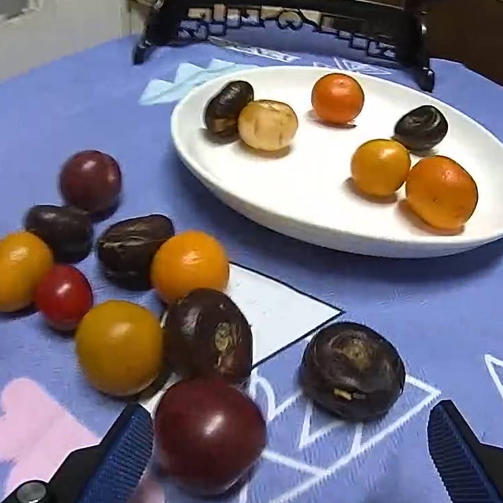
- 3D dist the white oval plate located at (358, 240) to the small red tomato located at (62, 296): 13.6 cm
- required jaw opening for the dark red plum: 3.5 cm
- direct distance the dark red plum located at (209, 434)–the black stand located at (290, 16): 55.2 cm
